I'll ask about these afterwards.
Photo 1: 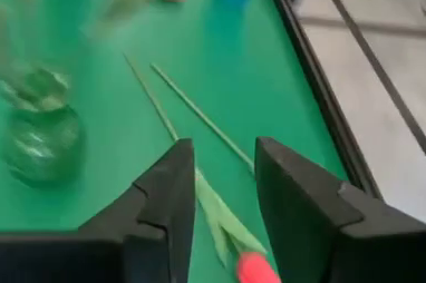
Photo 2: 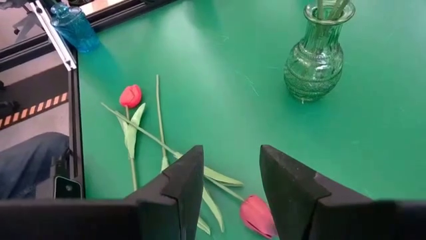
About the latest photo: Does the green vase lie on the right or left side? right
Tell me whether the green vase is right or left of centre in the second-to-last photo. left
